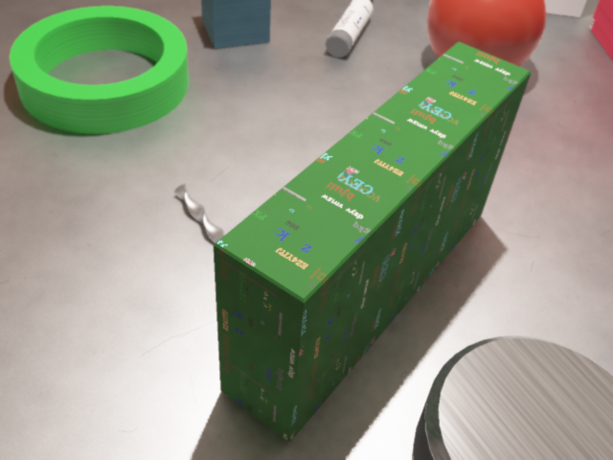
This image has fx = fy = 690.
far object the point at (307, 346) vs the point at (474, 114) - The point at (474, 114).
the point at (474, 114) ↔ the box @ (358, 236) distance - 87 mm.
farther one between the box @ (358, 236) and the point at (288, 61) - The point at (288, 61).
